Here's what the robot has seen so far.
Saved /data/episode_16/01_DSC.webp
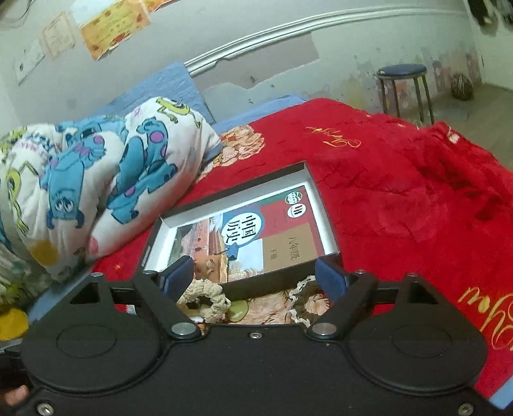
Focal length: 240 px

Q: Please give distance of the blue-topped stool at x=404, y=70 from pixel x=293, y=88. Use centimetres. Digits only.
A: 64.8
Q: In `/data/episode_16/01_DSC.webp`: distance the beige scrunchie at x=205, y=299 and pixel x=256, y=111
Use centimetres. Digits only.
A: 91.6
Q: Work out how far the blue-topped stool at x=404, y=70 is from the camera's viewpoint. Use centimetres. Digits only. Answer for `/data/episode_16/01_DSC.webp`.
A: 93.6
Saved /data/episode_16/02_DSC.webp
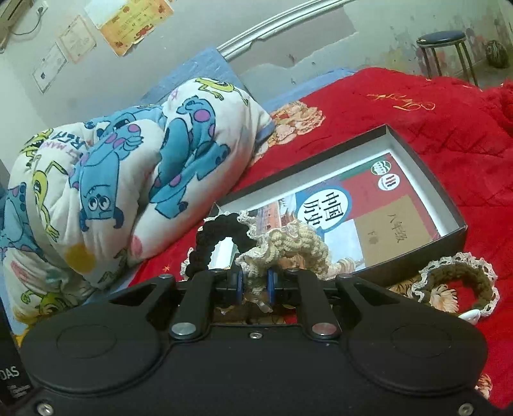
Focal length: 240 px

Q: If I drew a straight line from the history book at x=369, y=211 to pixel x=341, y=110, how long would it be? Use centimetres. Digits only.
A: 34.2
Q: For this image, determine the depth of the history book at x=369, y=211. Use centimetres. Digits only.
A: 26.2
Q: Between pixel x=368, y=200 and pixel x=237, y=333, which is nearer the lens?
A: pixel x=237, y=333
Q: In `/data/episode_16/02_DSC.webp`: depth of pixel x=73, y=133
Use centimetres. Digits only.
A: 55.8
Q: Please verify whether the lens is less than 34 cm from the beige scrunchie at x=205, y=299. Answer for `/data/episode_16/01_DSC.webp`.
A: yep
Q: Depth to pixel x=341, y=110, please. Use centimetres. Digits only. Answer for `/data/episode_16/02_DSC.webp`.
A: 50.9
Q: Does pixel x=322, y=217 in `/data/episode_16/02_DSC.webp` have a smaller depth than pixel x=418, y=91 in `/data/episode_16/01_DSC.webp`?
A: yep
